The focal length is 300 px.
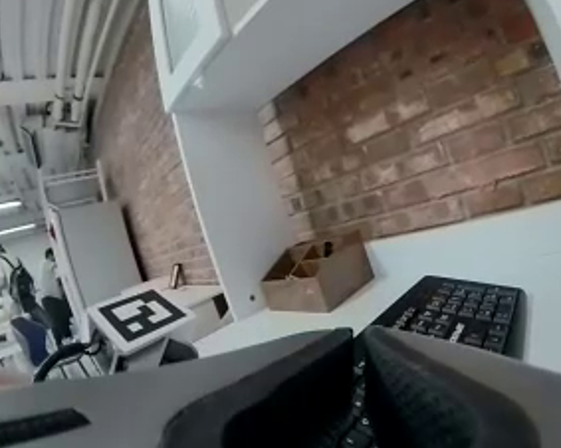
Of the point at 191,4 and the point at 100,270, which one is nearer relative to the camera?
the point at 191,4

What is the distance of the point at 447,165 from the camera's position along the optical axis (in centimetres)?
53.6

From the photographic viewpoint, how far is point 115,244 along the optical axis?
248.0 centimetres

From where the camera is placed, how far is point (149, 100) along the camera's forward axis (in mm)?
1682

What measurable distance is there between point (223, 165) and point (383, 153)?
1.290ft

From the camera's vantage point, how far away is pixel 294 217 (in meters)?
0.947

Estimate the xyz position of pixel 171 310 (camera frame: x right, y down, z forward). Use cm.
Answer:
(-8.8, 6.9, 24.3)

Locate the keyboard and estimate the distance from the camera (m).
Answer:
[460, 312], 0.295 m

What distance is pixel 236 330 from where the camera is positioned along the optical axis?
0.659 m

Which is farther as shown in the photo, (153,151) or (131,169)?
(131,169)

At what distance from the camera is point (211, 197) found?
0.720m

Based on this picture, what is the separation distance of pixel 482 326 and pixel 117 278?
8.842 ft

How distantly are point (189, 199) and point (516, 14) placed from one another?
1.492 m

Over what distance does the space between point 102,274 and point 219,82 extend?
2.307m

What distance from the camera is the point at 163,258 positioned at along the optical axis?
2119mm

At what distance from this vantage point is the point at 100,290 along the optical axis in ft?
7.706

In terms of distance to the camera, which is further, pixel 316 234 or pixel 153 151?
pixel 153 151

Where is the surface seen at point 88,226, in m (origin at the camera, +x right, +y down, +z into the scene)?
(-1.568, 0.056, 2.371)
